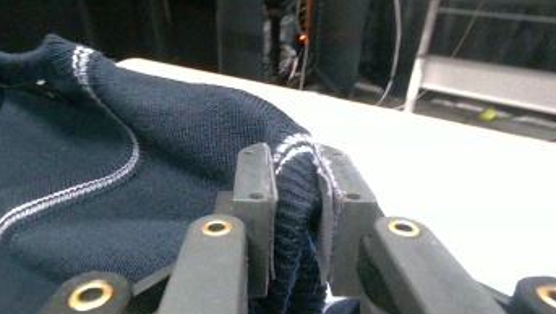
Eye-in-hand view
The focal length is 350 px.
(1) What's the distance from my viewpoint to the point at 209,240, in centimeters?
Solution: 6.9
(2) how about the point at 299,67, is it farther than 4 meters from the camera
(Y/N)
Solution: N
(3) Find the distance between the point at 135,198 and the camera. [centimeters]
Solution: 16.2
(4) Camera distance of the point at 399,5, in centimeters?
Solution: 157.6
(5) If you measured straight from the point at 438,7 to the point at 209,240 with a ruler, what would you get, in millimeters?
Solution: 1720
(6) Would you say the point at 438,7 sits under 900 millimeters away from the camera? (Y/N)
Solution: N
